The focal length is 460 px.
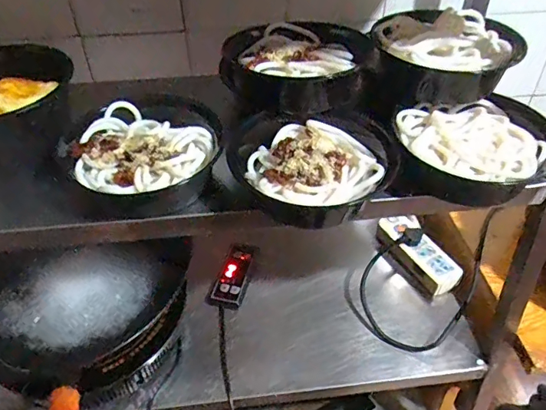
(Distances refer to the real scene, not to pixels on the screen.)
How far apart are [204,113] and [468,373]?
0.529 m

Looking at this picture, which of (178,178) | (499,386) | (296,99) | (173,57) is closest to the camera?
(178,178)

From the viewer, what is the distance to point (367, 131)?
502 mm

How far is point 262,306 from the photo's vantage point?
2.494ft

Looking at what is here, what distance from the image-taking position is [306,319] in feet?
2.468

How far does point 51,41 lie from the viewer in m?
0.688

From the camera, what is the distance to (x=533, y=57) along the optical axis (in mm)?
969

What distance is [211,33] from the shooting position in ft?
2.308

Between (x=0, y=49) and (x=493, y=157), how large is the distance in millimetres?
667

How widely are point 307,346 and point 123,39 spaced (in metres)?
0.549

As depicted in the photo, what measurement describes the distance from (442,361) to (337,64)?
465 millimetres

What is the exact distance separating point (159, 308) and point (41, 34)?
17.02 inches

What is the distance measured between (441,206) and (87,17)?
0.557 metres

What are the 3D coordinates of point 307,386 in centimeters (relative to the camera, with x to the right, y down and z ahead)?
(5.1, 26.5, 67.8)

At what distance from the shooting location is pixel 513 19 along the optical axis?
0.817 metres

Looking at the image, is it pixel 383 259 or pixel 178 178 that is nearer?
pixel 178 178

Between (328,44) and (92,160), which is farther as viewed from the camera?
(328,44)

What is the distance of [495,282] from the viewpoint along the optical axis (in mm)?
736

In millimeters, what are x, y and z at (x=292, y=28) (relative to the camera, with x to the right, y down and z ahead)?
(24, -220, 580)

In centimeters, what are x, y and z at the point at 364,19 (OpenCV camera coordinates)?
(14.4, -29.1, 73.1)

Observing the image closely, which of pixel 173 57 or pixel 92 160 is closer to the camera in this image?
pixel 92 160

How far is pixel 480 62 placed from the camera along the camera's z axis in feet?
1.668

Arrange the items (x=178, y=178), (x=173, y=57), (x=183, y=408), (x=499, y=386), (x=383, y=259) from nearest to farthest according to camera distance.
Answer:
1. (x=178, y=178)
2. (x=183, y=408)
3. (x=173, y=57)
4. (x=383, y=259)
5. (x=499, y=386)
